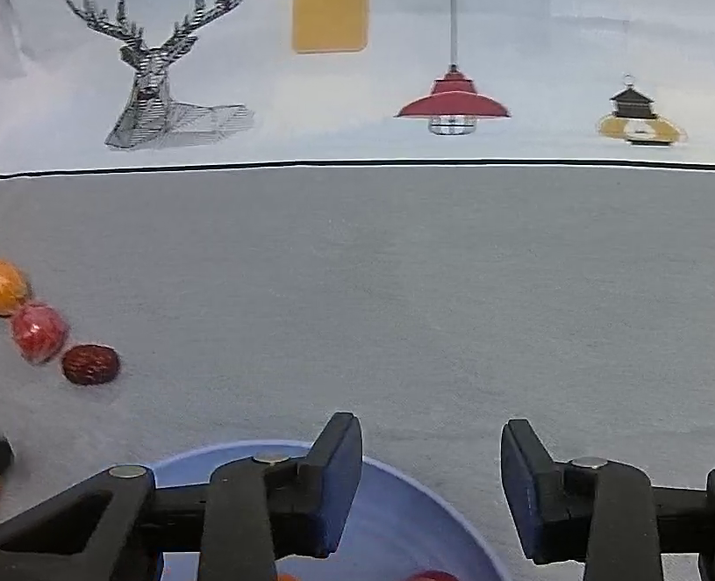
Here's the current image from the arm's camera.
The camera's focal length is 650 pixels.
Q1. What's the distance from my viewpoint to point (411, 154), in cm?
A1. Looks like 44.1 centimeters.

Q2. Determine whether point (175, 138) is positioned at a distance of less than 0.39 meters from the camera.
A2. no

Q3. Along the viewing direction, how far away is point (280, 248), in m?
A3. Around 0.389 meters.

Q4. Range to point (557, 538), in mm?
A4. Depth: 92 millimeters.

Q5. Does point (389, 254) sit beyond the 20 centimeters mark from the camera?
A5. yes

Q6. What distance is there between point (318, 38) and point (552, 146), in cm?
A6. I get 20.9 centimeters.

